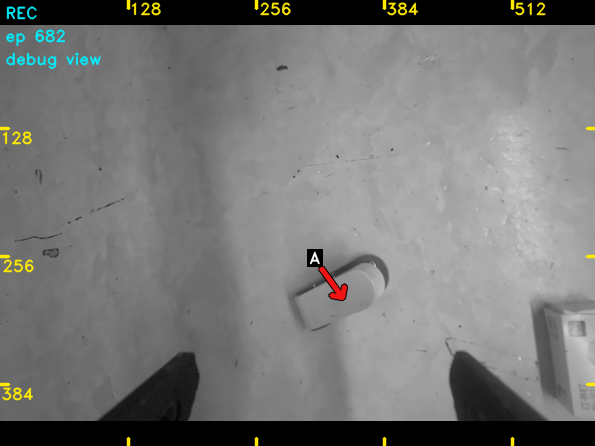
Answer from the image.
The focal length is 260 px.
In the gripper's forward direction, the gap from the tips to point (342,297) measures 6 centimeters.
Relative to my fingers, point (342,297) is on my right.
